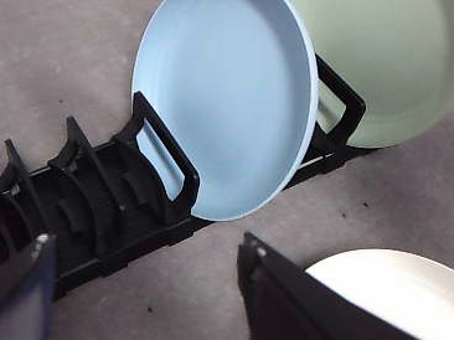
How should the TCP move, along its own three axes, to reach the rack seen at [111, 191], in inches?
Left: 1.1 inches, then down: 4.5 inches, then forward: 10.7 inches
